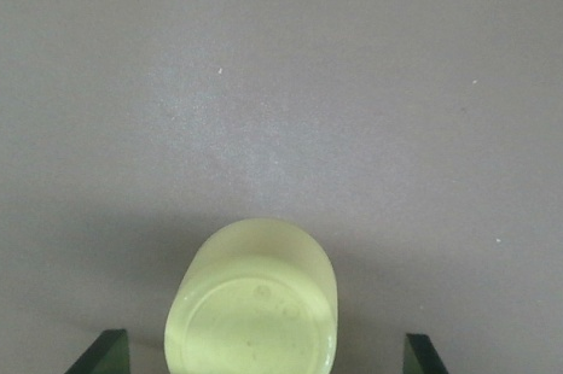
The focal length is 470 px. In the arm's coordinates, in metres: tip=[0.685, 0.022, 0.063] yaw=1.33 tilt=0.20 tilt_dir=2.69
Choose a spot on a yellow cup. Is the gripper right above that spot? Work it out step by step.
Yellow cup: pixel (251, 337)
Going straight down, the gripper lands at: (270, 345)
Offset right in the picture: about -0.006 m
Offset up in the picture: about 0.007 m
Picture right, in the arm's axes = (cos(yaw), sin(yaw)) = (cos(1.33), sin(1.33)) = (0.238, 0.971)
Picture up, in the arm's axes = (-sin(yaw), cos(yaw)) = (-0.971, 0.238)
Move = offset right * picture right + offset up * picture up = -0.006 * (0.238, 0.971) + 0.007 * (-0.971, 0.238) = (-0.008, -0.004) m
Goal = tip + move = (0.685, 0.022) + (-0.008, -0.004) = (0.677, 0.018) m
Length of the move = sqrt((-0.008)^2 + (-0.004)^2) = 0.009 m
Lined up (within 0.02 m)? 0.009 < 0.02, so yes
